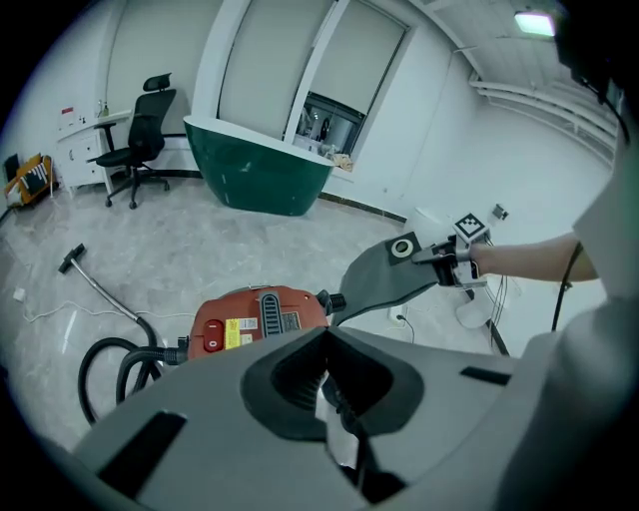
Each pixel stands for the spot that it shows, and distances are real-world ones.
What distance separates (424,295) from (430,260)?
3.791 feet

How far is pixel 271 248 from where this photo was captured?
0.992 meters

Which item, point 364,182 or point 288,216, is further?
point 364,182

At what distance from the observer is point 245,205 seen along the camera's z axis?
1.137 m

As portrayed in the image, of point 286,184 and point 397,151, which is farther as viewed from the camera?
point 397,151

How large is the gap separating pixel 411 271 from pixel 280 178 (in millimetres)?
1049

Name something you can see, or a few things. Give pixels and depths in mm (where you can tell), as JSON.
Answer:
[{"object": "green tub", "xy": [265, 169], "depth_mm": 925}, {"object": "bag", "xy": [384, 275], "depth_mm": 381}, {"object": "office chair", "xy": [139, 139]}]

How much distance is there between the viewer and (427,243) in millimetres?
1878

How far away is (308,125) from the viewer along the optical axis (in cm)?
145.8

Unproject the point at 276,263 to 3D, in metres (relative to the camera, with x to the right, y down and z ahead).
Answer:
(-0.288, 0.053, 0.911)

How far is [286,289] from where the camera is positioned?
31.0 cm

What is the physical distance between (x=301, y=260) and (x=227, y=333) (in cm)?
79.4

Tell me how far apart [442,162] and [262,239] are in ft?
8.957

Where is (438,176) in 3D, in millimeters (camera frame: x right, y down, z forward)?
(1863, -1275, 1897)

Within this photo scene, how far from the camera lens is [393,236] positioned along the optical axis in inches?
74.52

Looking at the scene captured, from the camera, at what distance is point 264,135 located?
1192 mm

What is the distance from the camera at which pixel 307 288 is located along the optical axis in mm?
861

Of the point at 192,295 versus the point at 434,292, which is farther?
the point at 434,292
